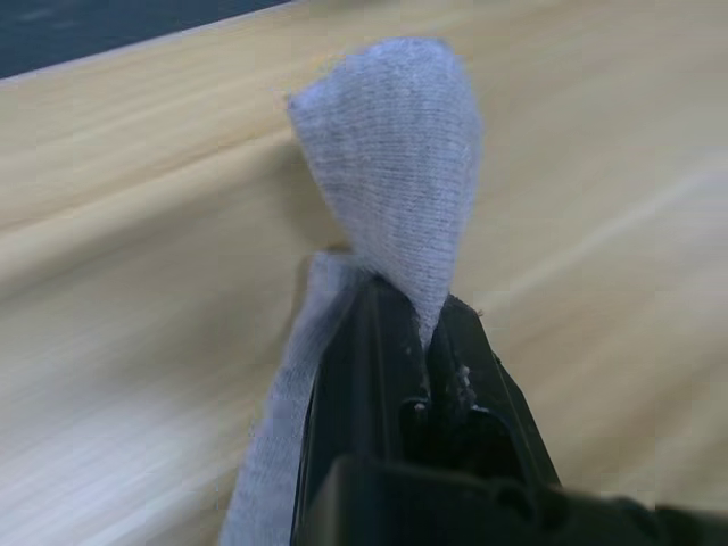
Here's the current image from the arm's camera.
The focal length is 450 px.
Operator: For this image, determine the depth of the spot at pixel <381, 55>. Don't use digits.
Robot: seven centimetres
Operator: For this image, determine the depth of the spot at pixel <330, 163>. Don't use digits.
Robot: eight centimetres
Operator: For this image, determine the depth of the spot at pixel <238, 395>. Don't use digits.
Robot: eleven centimetres
Operator: For this image, determine the depth of the spot at pixel <444, 429>. Don't use digits.
Robot: seven centimetres
Operator: For this image, determine the depth of the spot at pixel <398, 241>. Don't use digits.
Robot: seven centimetres
Operator: For this image, determine the depth of the spot at pixel <405, 61>. Don't use digits.
Robot: seven centimetres
Operator: Estimate depth: the spot at pixel <41, 189>. Don't use digits.
Robot: eleven centimetres
